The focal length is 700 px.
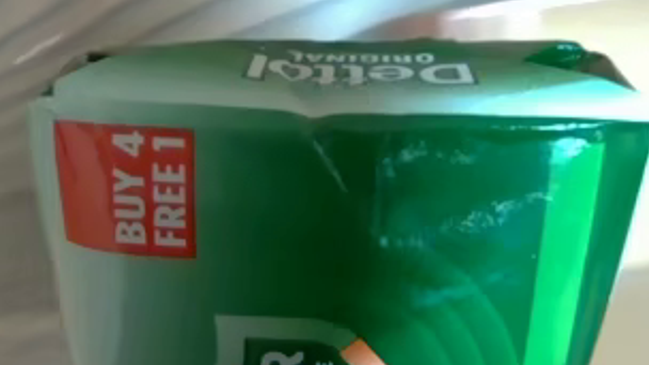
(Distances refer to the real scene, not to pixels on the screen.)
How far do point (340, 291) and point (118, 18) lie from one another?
0.203 m

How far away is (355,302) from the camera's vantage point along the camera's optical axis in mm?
60

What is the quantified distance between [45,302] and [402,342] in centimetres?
22.6

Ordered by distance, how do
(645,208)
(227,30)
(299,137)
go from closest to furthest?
1. (299,137)
2. (227,30)
3. (645,208)

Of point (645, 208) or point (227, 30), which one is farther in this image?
point (645, 208)

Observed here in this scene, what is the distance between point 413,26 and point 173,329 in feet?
0.671

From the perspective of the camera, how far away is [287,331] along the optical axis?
0.203 feet

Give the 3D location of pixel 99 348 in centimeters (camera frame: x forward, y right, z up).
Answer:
(6.5, -2.1, -1.5)

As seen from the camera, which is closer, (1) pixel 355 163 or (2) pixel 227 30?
(1) pixel 355 163

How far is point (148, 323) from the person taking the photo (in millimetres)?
62

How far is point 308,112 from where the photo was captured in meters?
0.055

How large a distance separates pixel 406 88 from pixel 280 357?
0.087 ft

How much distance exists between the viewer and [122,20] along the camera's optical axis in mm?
238

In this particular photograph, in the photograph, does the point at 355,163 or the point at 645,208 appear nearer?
the point at 355,163

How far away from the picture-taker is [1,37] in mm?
235

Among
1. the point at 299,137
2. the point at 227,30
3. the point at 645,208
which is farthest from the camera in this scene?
the point at 645,208

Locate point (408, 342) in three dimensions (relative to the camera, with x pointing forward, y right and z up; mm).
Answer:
(62, 8, -14)

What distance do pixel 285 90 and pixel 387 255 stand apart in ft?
0.054

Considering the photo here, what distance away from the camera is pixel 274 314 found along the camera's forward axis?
61 mm

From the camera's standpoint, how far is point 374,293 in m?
0.060

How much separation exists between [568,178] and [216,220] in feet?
0.096

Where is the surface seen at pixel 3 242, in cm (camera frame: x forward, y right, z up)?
(25.1, -11.5, -2.1)

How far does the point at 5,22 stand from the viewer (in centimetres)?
23.4
